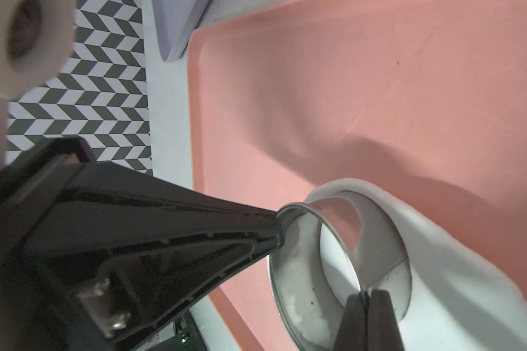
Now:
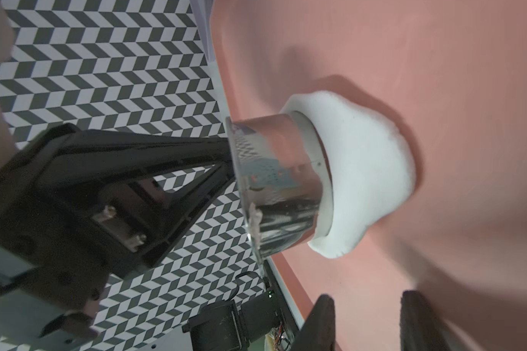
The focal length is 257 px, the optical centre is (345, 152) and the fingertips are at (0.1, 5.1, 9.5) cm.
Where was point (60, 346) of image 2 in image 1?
out of view
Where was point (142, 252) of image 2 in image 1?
[119, 339]
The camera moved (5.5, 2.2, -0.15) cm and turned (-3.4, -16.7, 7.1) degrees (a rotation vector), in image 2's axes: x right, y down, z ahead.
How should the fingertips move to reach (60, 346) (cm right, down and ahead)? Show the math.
Match in image 1: out of view, so can't triangulate
Depth by eye ≈ 12.3 cm
Right of the camera ≈ -13.7 cm
Down from the camera ≈ 8.6 cm
From the fingertips = (right, down, depth) - fingertips = (-13.7, 8.6, 12.3) - (0.1, 5.1, 9.5) = (-13.8, 3.5, 2.8) cm
Would the fingertips close on that exact spot? no
